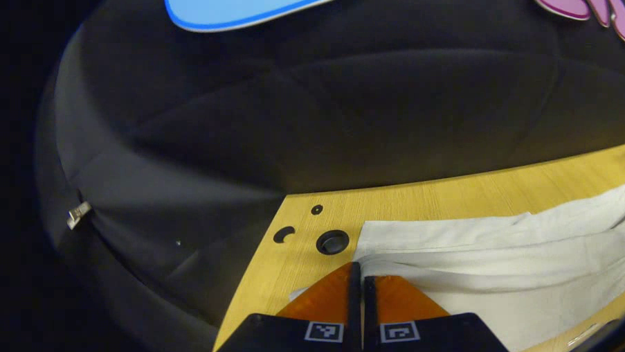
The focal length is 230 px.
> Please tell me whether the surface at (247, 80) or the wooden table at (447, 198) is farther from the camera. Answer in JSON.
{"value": "wooden table at (447, 198)"}
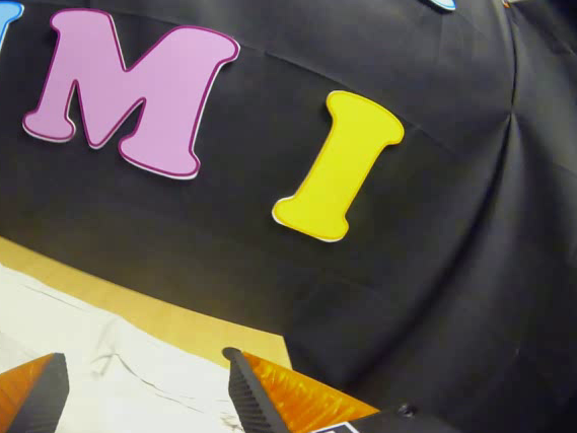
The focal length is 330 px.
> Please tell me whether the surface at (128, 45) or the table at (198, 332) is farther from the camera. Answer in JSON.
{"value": "table at (198, 332)"}
